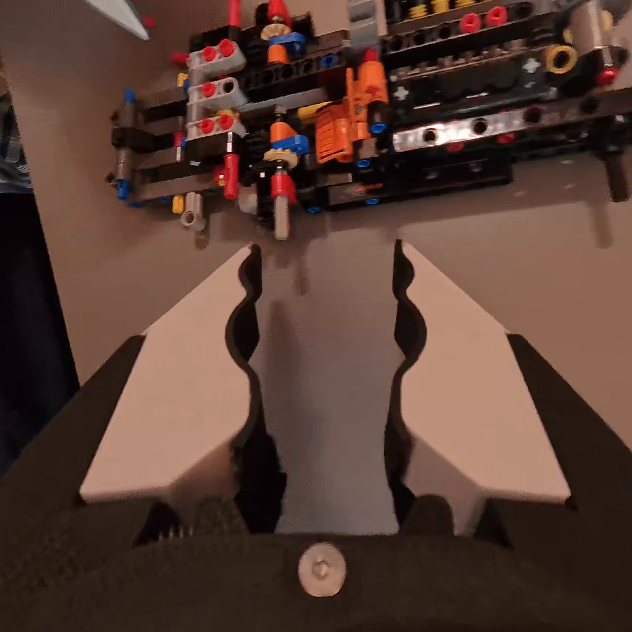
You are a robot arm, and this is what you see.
The smooth grey counter at (x=526, y=299) sits 0.15m from the camera.
Of the lego chassis at (x=394, y=109) and the spot at (x=157, y=248), the one in front from the camera's view is the lego chassis at (x=394, y=109).
How much farther the spot at (x=431, y=344) is than the spot at (x=381, y=582) from the camera: 0.04m.
The spot at (x=187, y=22) lies at roughly 0.20m from the camera.
The straight-line distance between the smooth grey counter at (x=526, y=299) and the lego chassis at (x=394, y=109) is 0.08m.
The range from the camera to the spot at (x=243, y=336) is 0.10m.
The distance separating the spot at (x=176, y=23) and the spot at (x=243, y=336) is roughly 0.20m.
